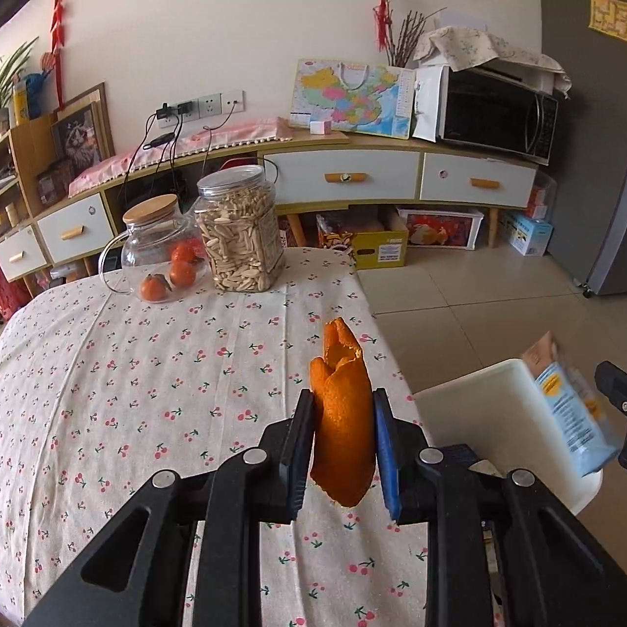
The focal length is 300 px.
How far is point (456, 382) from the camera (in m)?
0.339
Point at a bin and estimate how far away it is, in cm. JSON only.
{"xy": [476, 408], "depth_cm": 40.0}
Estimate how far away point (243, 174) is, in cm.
31.0
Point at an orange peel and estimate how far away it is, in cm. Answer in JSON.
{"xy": [341, 417], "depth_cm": 10.0}
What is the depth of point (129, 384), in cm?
26.9
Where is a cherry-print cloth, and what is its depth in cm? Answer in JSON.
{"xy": [103, 367], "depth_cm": 28.2}
